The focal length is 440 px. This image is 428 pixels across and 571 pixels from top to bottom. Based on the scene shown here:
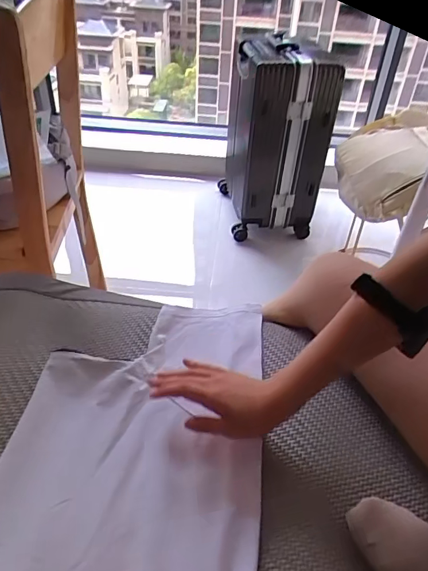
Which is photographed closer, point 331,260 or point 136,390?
point 136,390

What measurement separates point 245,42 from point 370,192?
74.2cm

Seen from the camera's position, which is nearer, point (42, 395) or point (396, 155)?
point (42, 395)

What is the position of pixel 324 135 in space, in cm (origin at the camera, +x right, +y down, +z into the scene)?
(36.6, -49.5, 144.4)

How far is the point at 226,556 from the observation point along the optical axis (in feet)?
1.333

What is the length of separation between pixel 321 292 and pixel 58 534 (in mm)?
461

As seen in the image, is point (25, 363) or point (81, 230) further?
point (81, 230)

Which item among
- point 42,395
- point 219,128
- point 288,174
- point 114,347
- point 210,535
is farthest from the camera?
point 219,128

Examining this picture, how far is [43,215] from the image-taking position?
0.912m

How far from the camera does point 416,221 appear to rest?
2.923ft

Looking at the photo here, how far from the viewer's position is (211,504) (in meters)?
0.440

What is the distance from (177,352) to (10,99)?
0.482 m

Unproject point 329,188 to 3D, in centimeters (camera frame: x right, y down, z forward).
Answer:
(51.7, -43.7, 195.8)

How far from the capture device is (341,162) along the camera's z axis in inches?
50.84

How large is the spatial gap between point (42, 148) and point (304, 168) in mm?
932

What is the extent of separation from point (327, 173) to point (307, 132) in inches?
18.99

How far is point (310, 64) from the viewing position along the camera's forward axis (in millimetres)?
1335

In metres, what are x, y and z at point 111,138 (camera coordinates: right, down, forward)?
(-0.530, -0.755, 2.245)

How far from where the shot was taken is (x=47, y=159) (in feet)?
2.864

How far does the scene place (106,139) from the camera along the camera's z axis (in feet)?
7.394

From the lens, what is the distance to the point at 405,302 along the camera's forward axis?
0.417m

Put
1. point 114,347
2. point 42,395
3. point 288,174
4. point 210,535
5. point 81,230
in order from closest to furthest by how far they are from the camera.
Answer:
point 210,535, point 42,395, point 114,347, point 81,230, point 288,174

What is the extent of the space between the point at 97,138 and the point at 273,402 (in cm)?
210.1
